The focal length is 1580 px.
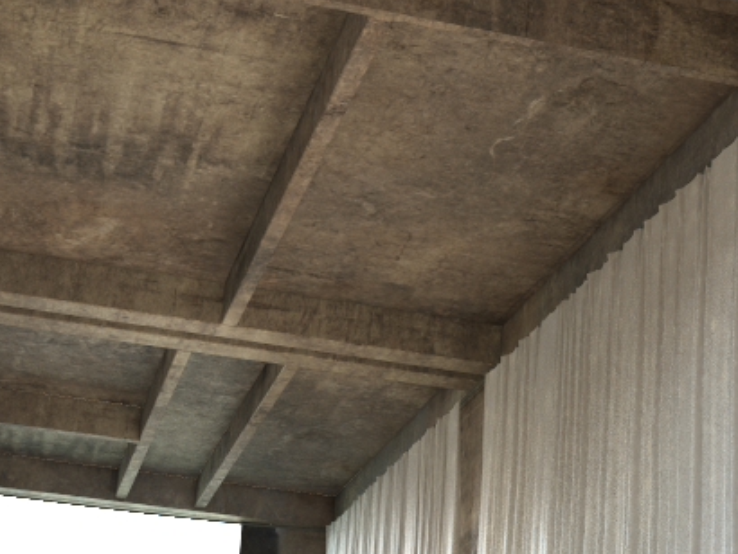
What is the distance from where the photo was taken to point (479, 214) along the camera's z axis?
58.2 feet

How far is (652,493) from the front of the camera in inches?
576

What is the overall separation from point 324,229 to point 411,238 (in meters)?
0.98

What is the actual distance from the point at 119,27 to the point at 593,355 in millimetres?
5835

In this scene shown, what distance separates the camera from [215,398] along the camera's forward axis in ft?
78.9

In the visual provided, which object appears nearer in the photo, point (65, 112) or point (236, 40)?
point (236, 40)

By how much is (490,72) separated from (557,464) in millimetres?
4534

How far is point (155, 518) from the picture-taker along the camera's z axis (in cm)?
5655

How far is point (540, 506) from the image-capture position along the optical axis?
691 inches

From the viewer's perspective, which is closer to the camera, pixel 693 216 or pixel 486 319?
pixel 693 216

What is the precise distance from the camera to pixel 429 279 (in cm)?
1942

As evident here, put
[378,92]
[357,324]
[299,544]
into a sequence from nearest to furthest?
1. [378,92]
2. [357,324]
3. [299,544]

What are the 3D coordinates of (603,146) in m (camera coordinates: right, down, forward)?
(2.29, -1.23, 16.17)

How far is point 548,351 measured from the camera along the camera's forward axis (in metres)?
18.2

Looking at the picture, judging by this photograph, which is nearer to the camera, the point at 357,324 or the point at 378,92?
the point at 378,92

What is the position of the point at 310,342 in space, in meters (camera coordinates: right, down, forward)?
(-0.73, 0.82, 20.06)

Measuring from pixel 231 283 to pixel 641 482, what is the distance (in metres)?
6.27

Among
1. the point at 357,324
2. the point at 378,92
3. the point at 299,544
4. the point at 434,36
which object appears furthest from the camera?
the point at 299,544

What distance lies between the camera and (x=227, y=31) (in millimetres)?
14640

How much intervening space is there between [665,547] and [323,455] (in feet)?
42.0

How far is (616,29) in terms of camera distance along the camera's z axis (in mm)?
13638

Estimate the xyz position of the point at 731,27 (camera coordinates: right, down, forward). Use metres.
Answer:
(2.99, -2.00, 13.93)

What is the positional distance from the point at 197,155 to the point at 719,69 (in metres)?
5.58
